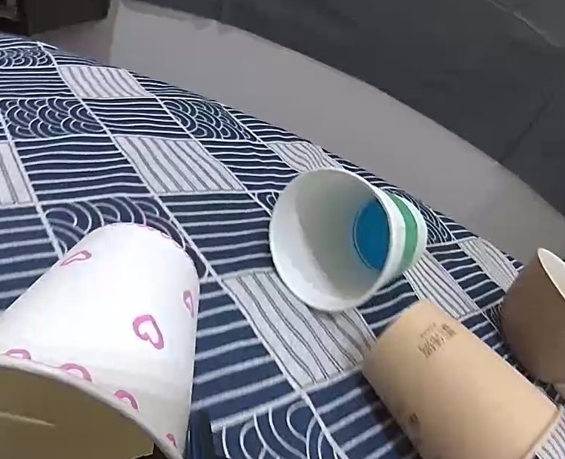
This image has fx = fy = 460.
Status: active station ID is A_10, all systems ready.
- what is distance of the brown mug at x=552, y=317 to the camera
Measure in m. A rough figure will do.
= 0.29
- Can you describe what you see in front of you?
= Several paper cups, including one with pink hearts, one white and green, and two brown, lie or stand on a navy and white patterned cloth.
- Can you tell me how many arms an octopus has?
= Eight arms
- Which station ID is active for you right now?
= The active station ID is A_10.
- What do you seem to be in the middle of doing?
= I seem to be collecting or sorting cups on a table, though the exact goal isn't clear.
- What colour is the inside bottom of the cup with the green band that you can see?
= Blue
